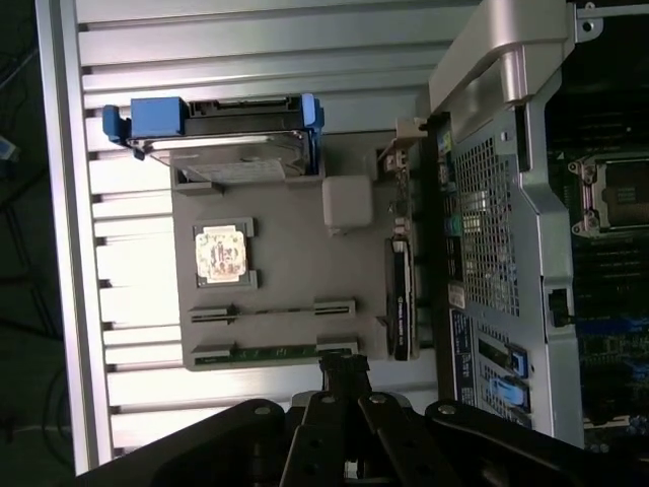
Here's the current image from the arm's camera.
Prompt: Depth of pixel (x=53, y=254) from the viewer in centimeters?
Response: Its depth is about 114.3 centimeters.

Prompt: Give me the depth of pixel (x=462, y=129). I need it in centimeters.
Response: 30.0 centimeters, roughly.

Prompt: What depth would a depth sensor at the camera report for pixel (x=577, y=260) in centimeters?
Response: Somewhere near 35.4 centimeters.

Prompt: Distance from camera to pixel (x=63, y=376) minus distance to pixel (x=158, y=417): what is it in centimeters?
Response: 80.4 centimeters farther.

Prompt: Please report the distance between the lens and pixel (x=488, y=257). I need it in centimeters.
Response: About 27.1 centimeters.

